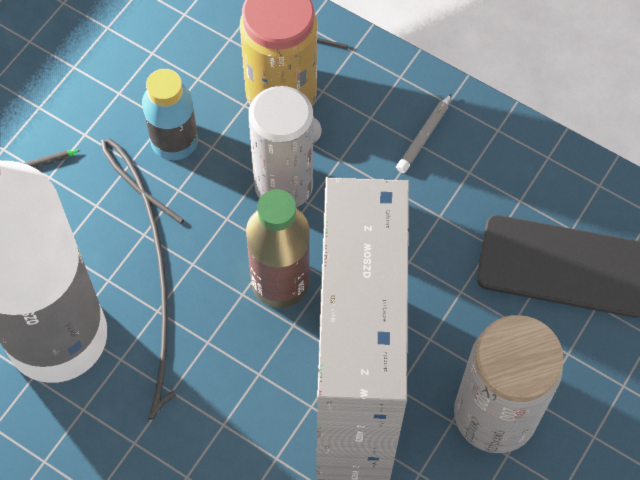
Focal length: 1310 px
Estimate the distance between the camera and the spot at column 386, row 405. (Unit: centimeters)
89.7

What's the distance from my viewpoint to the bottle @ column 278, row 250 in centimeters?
104.6

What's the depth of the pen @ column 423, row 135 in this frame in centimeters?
120.9

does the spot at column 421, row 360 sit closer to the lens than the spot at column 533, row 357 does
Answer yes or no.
no

